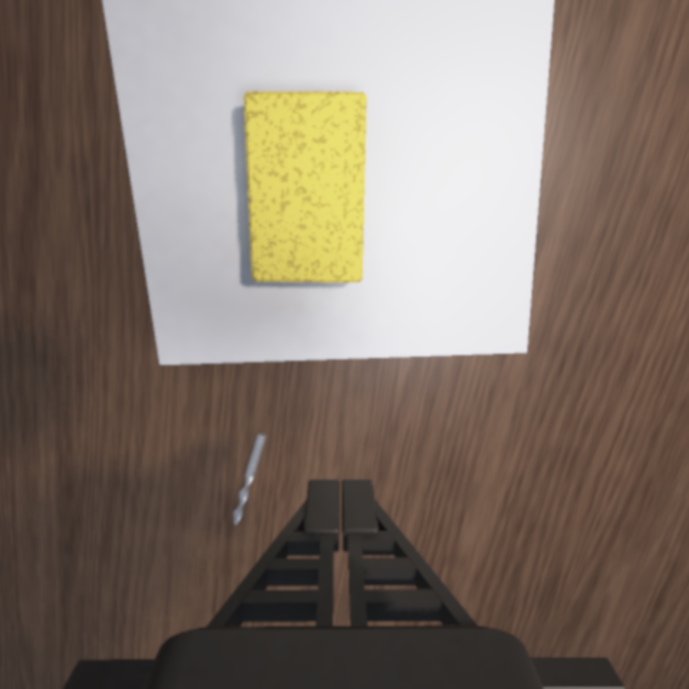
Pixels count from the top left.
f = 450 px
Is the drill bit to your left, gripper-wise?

Yes

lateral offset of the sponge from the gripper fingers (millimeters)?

Left: 19 mm

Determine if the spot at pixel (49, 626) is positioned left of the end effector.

Yes

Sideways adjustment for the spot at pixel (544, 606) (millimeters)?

Right: 169 mm

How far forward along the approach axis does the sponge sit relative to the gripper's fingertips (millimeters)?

148 mm

